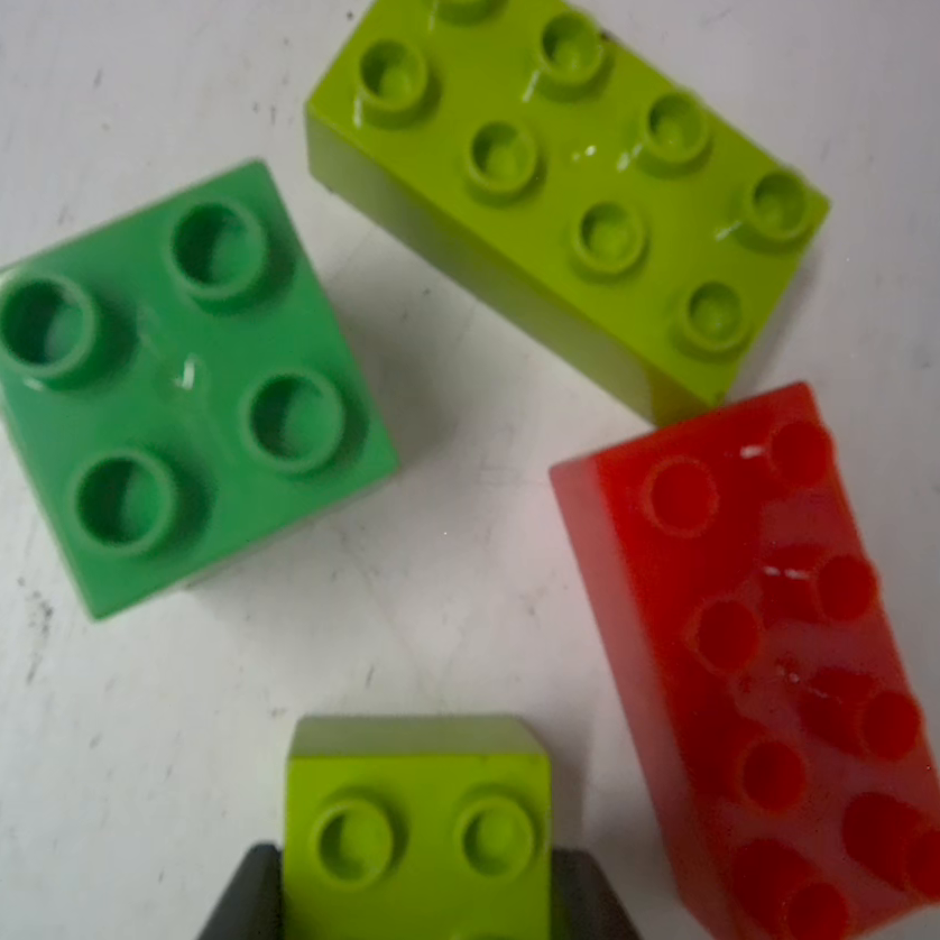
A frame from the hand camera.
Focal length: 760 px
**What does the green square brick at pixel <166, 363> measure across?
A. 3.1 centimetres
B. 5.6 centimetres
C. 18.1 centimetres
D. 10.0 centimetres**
A

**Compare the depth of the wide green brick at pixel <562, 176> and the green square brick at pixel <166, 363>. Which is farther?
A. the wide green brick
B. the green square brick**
A

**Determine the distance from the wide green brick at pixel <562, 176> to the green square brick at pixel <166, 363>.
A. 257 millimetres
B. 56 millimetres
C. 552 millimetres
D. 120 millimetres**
B

